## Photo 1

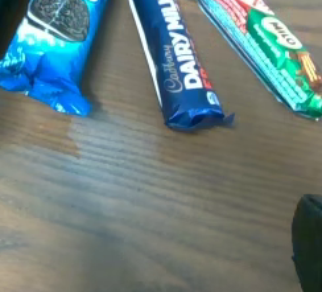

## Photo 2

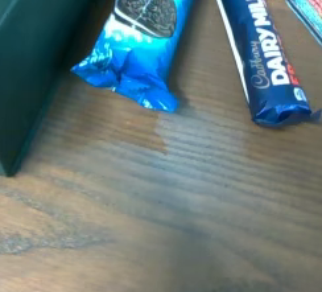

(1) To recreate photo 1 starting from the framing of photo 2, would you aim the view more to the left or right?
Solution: Right
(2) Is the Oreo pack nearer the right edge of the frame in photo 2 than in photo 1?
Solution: Yes
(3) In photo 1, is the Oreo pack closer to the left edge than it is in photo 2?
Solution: Yes
